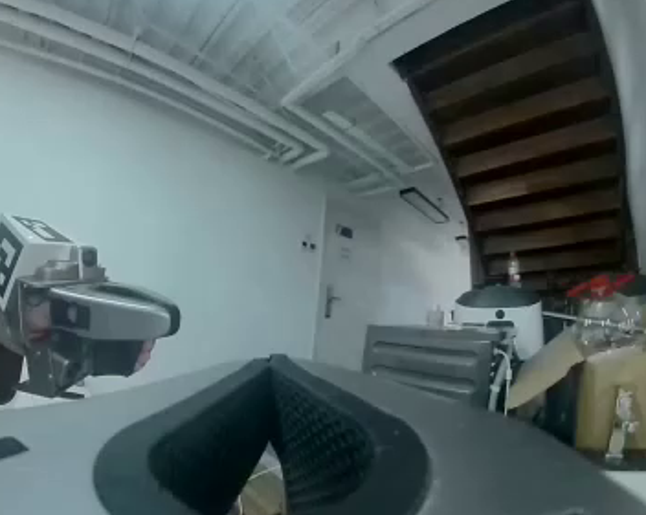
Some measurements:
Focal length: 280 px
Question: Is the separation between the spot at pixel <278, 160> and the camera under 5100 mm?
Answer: yes

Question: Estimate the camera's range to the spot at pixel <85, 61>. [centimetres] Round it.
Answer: about 119 cm

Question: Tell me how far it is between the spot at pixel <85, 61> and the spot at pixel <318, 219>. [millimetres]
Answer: about 2534 mm

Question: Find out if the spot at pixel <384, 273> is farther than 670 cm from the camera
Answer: no

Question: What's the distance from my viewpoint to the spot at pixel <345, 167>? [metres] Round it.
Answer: about 3.28 m

